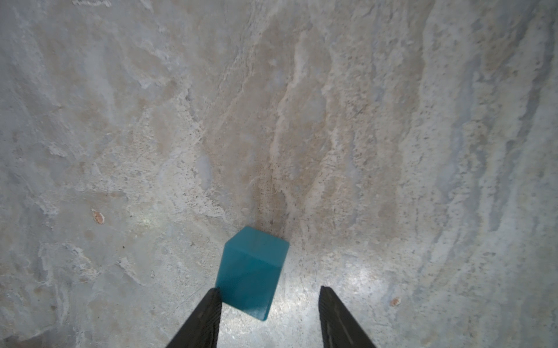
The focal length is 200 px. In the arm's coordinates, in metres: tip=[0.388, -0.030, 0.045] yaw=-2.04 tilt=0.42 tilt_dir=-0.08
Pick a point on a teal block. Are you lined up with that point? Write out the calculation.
Teal block: at (248, 276)
Spot straight below the gripper: (266, 299)
Error right in the image ≈ -0.008 m
Error up in the image ≈ 0.012 m
Image right, in the arm's axes = (cos(yaw), sin(yaw)) = (cos(-2.04), sin(-2.04)) = (-0.452, -0.892)
Image up, in the arm's axes = (-sin(yaw), cos(yaw)) = (0.892, -0.452)
Move = error right × image right + error up × image up = -0.008 × (-0.452, -0.892) + 0.012 × (0.892, -0.452) = (0.014, 0.002) m
New position = tip + move = (0.388, -0.030) + (0.014, 0.002) = (0.402, -0.028) m
Distance to move = √(0.014² + 0.002²) = 0.014 m
Lined up (within 0.02 m)? 0.014 < 0.02, so yes
